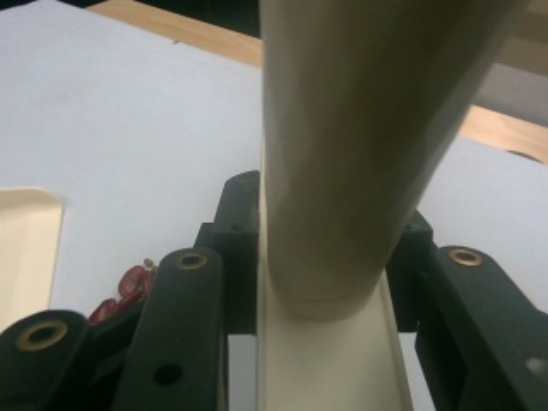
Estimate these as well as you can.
depth order pixel <142, 21> vs pixel <303, 43> - farther	pixel <142, 21>
depth margin pixel <108, 266> over pixel <295, 360>	123 millimeters
pixel <512, 307> camera depth	60 millimeters
point-to-point distance pixel <98, 192>–pixel <303, 43>	220 millimeters
depth to pixel <326, 264>	67 millimeters
3D dist pixel <512, 307> to pixel <326, 264>	31 millimeters
pixel <295, 360> to pixel <142, 21> straight line	502 millimeters
